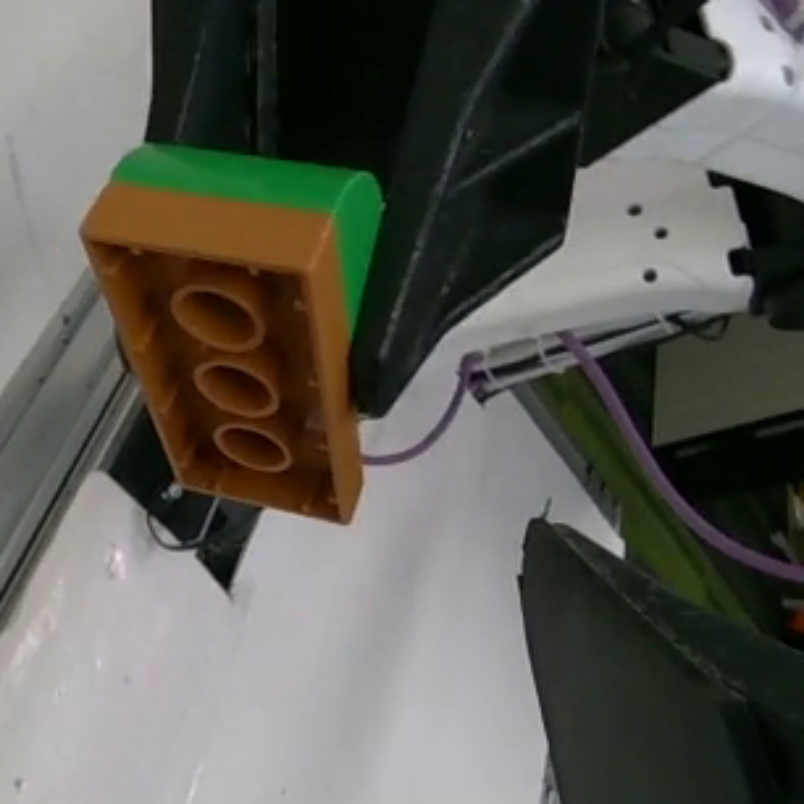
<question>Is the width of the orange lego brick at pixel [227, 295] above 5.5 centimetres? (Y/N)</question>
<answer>N</answer>
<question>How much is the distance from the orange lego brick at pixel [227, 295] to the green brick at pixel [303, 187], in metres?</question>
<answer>0.017 metres</answer>
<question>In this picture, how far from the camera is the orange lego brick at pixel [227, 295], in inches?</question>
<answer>5.3 inches</answer>
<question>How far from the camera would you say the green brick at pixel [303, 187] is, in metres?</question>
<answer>0.134 metres</answer>
